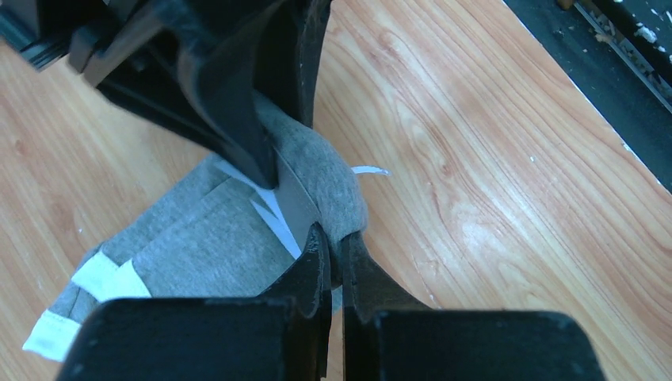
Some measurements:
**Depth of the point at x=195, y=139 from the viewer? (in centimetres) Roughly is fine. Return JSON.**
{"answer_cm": 14}

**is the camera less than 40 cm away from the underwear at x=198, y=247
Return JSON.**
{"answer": true}

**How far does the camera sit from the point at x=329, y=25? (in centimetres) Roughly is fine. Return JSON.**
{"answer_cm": 18}

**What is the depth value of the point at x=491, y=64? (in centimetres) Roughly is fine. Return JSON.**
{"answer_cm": 17}

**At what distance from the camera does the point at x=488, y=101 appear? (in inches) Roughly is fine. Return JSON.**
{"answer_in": 7}

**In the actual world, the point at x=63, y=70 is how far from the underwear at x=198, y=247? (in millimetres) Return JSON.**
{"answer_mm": 138}

